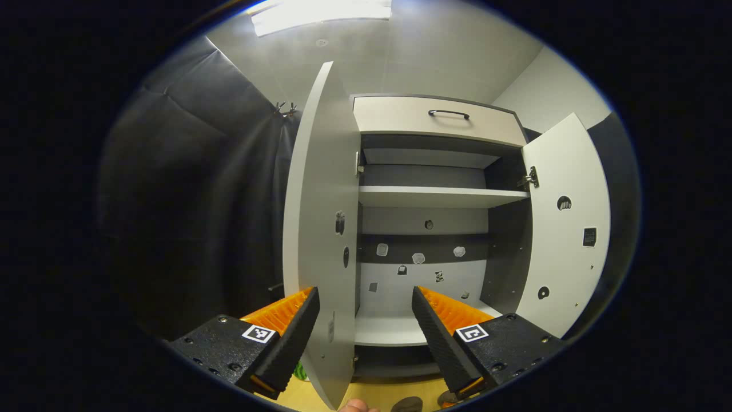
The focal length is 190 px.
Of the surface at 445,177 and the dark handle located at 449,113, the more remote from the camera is the surface at 445,177.
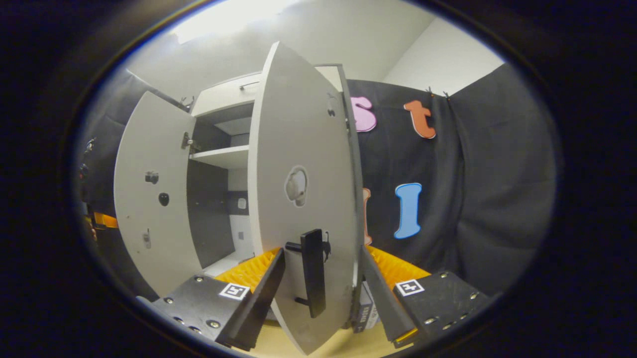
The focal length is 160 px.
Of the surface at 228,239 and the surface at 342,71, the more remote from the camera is the surface at 228,239.
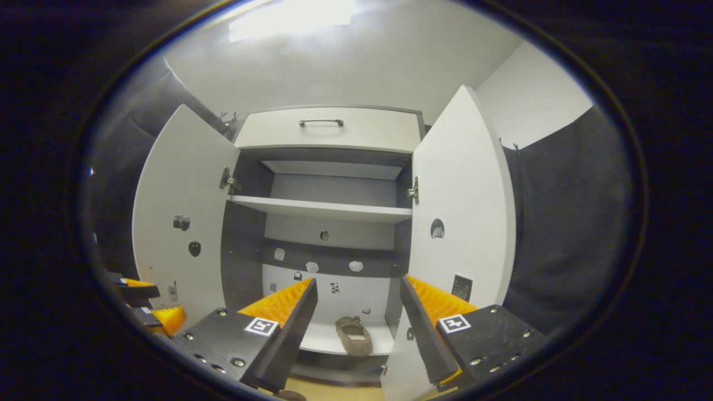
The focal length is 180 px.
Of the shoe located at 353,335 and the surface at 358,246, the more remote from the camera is the surface at 358,246.
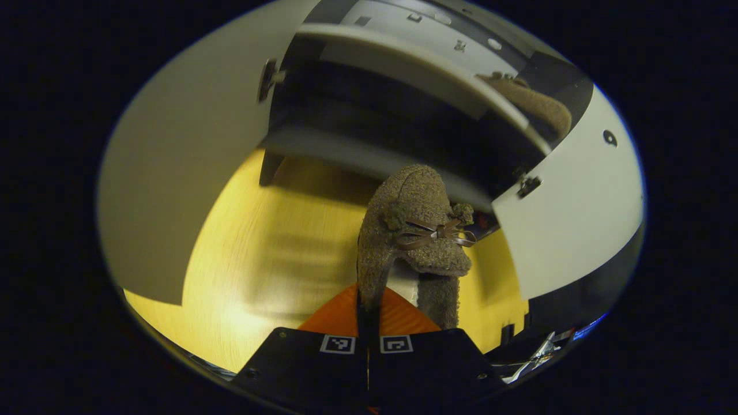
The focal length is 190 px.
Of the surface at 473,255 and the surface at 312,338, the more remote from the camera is the surface at 473,255.
